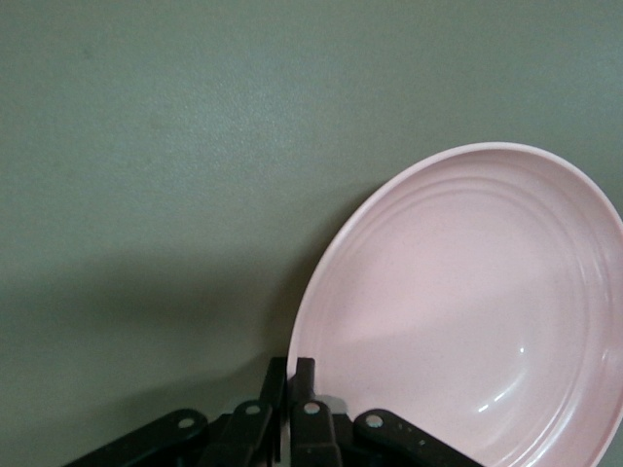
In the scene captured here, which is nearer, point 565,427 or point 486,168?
point 486,168

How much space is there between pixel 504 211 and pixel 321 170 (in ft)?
0.31

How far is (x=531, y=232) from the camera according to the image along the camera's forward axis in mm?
195

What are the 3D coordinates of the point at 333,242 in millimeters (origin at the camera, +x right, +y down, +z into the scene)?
(8, 2, 152)

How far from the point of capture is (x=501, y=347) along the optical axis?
20.2 centimetres

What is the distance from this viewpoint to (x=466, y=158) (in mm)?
167

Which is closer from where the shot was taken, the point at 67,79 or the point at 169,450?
the point at 169,450

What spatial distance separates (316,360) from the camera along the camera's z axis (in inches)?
6.62

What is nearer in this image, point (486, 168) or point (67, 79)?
point (67, 79)

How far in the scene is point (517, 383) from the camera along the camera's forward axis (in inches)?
8.10

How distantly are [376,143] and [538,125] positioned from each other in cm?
9.9

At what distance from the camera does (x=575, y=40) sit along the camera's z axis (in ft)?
0.69

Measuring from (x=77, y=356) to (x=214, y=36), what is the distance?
0.14 metres

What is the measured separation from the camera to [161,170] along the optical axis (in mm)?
157

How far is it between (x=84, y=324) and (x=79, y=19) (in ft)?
0.40

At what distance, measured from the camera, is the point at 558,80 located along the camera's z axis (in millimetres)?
209

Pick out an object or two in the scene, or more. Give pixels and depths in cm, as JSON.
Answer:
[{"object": "pink plate", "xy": [467, 311], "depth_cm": 19.3}]

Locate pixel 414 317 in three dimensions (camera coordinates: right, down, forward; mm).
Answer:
(49, 39, 186)
